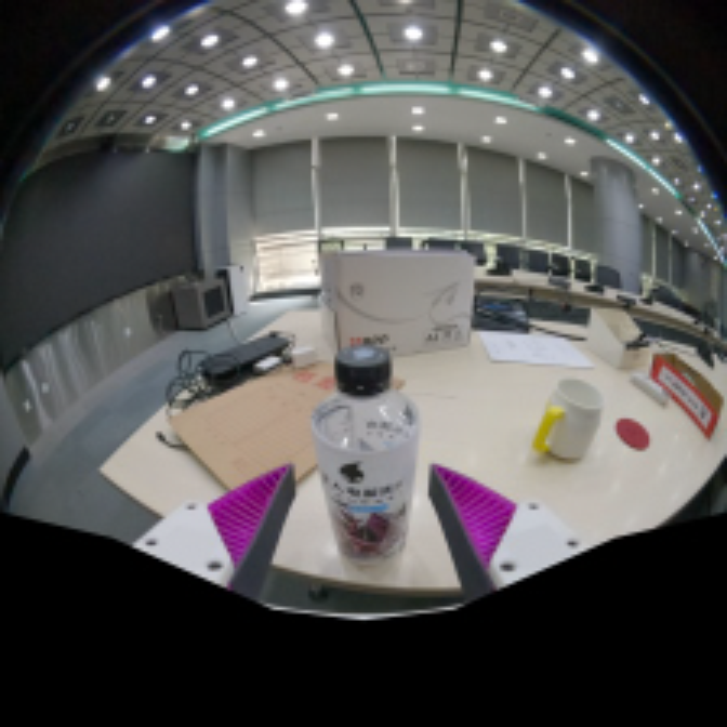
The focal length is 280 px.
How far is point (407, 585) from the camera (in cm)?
17.9
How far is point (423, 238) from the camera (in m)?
4.862
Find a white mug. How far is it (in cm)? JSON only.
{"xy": [572, 420], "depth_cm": 27.3}
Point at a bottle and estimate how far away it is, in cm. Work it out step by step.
Position in the image: (368, 433)
Opposite edges: (319, 454), (413, 454)
Size in the image = 413 − 319 = 94 px
Actual size ≈ 5.4 cm
Depth = focal length × actual size / size in the image = 280 × 5.4 / 94 = 16.1 cm
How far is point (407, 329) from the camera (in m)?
0.589
